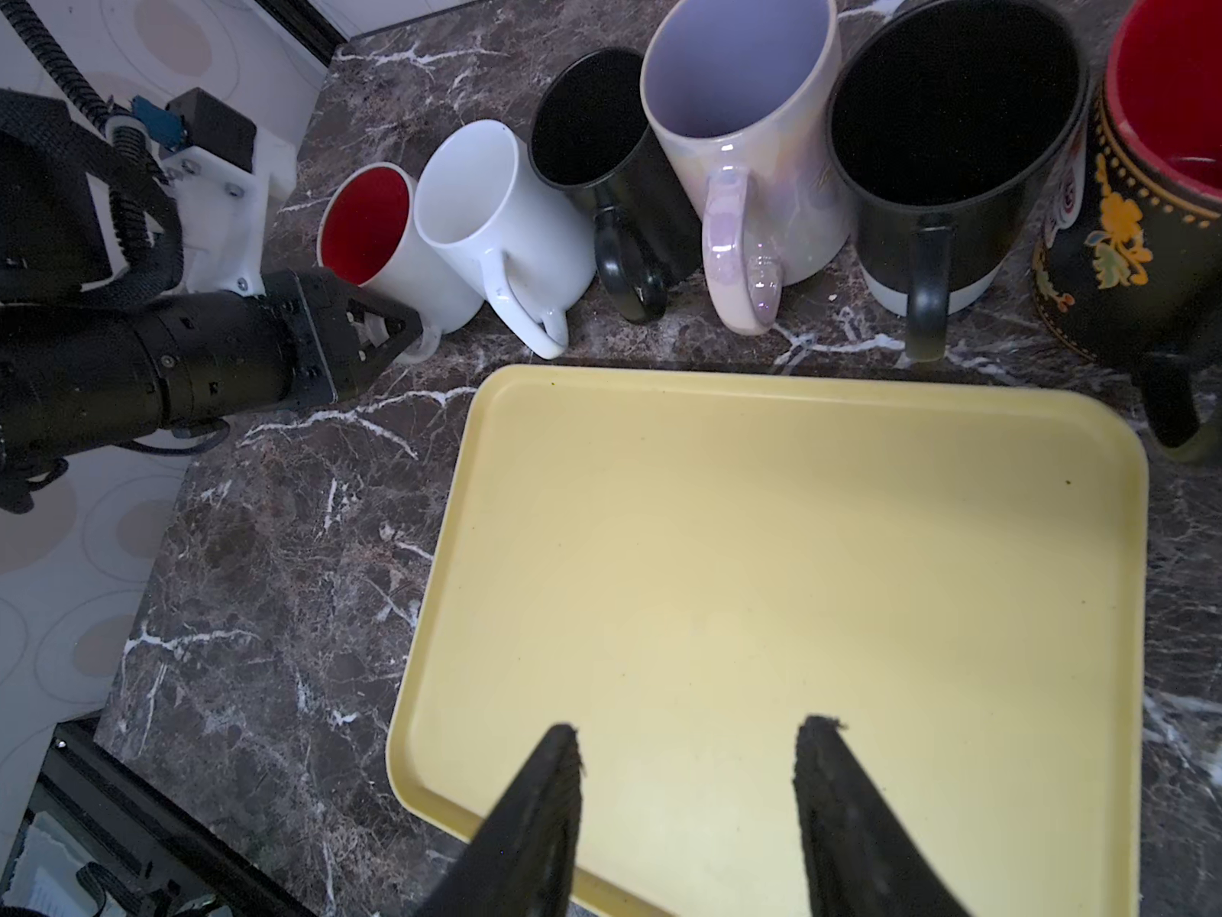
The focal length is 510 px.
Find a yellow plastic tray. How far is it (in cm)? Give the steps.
Location: (749, 556)
Edges: (413, 639), (1142, 656)
Span in pixels = √((1142 − 413)² + (656 − 639)²) = 729 px
Actual span ≈ 39.1 cm
Distance = focal length × actual span ÷ span in pixels = 510 × 39.1 ÷ 729 = 27.4 cm
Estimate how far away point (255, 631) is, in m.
0.417
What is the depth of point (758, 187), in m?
0.225
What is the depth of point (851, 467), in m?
0.269
